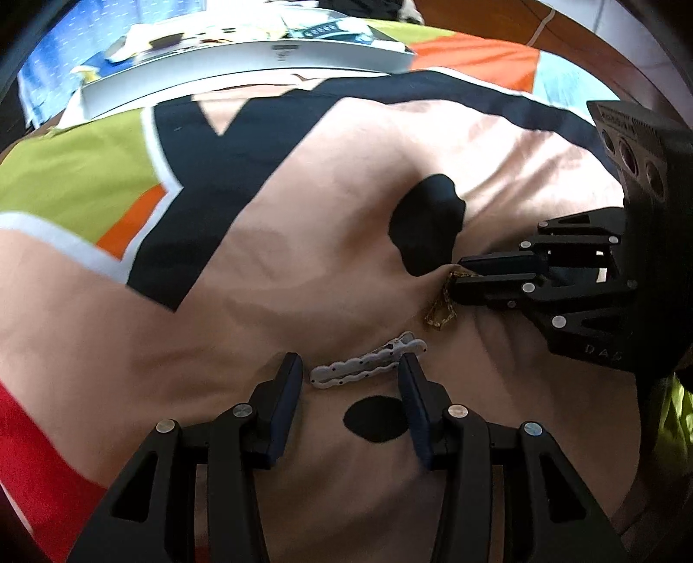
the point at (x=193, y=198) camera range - 121mm
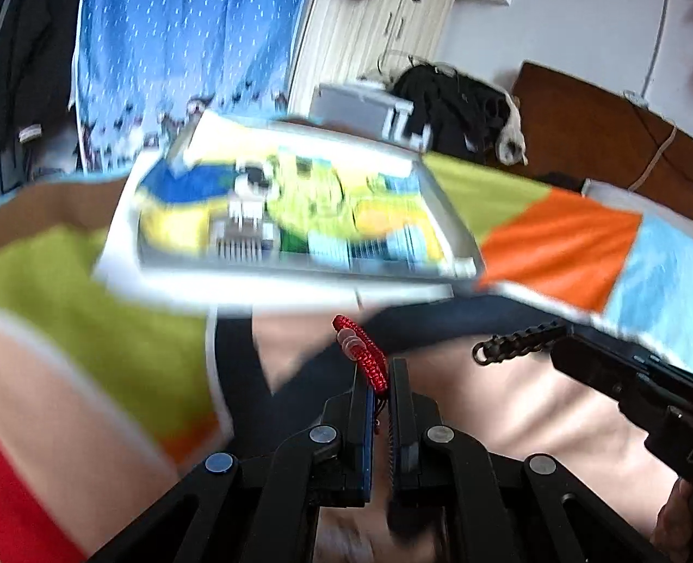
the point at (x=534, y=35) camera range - 905mm
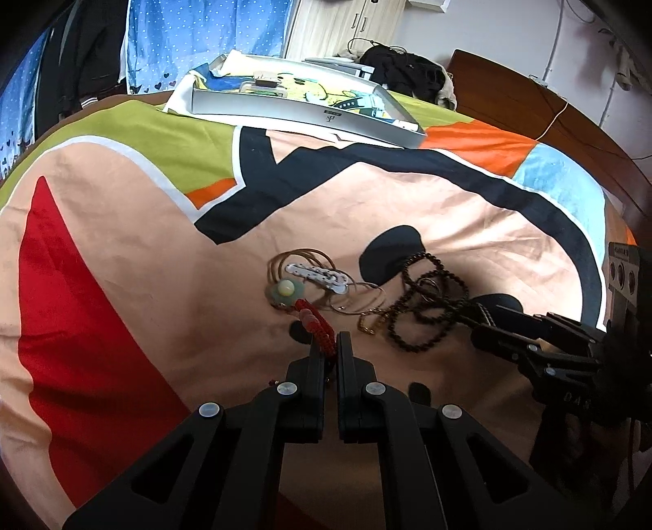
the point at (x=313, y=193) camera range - 238mm
